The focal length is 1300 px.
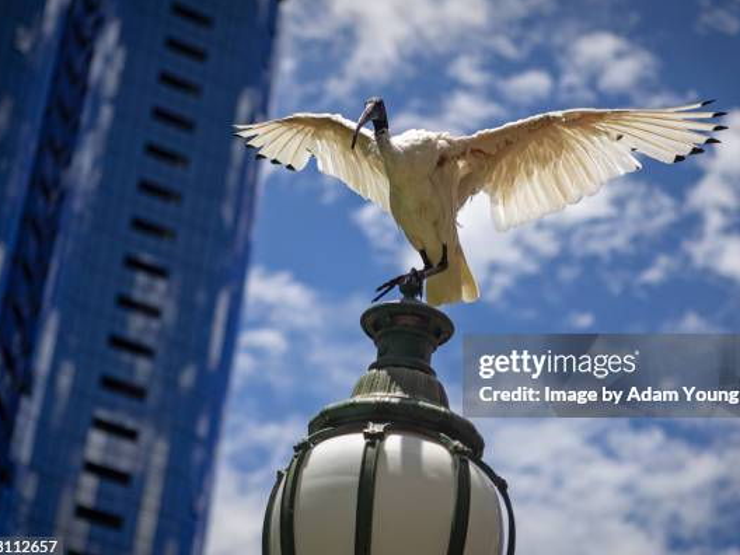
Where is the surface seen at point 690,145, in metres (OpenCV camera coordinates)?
(1.89, -0.78, 7.64)

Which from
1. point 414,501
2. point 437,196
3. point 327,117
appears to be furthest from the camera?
point 327,117

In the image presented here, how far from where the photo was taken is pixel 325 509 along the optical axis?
559cm

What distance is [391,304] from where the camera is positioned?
653 cm

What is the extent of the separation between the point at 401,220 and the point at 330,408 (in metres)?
1.61

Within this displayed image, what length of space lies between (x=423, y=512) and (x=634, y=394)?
4100 millimetres

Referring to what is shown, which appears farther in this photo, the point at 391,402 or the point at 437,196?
the point at 437,196

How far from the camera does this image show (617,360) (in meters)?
9.56

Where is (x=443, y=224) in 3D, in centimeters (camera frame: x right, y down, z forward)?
(41, -30, 733)

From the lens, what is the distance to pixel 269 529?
5.83 m

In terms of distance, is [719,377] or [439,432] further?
[719,377]

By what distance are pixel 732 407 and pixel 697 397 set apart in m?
0.32

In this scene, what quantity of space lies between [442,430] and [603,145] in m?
2.95

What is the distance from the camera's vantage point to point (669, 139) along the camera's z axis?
7.81 metres

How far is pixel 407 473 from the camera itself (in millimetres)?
5610

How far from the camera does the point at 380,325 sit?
259 inches

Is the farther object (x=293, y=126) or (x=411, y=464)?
(x=293, y=126)

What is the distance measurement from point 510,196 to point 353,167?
1095mm

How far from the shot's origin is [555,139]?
826cm

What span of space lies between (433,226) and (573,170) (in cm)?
144

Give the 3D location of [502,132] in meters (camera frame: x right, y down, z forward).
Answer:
(0.81, -0.89, 7.95)

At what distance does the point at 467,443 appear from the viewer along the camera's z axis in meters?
6.06

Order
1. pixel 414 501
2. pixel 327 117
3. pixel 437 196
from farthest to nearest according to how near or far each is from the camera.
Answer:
1. pixel 327 117
2. pixel 437 196
3. pixel 414 501
